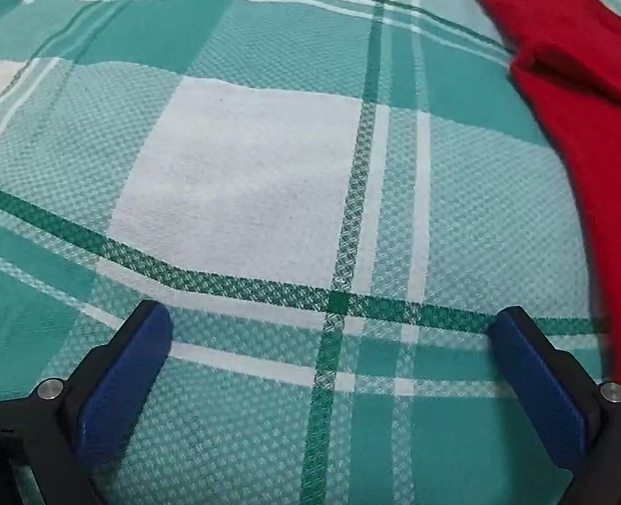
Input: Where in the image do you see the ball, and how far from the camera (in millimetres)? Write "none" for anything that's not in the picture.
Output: none
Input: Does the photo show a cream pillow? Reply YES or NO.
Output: NO
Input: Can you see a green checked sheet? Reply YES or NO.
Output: YES
